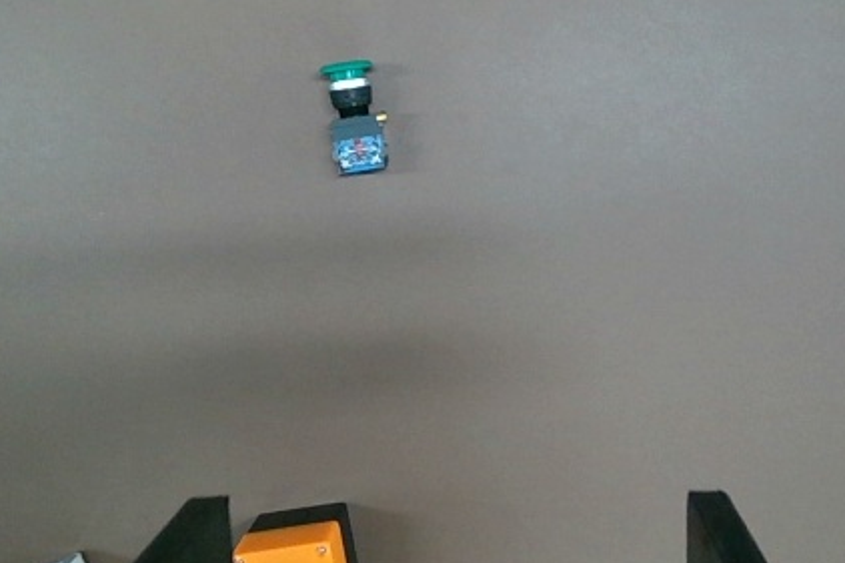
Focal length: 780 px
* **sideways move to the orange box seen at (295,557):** left: 13.7 centimetres
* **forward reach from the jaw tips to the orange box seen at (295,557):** 35.5 centimetres
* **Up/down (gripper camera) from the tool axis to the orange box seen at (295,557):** down
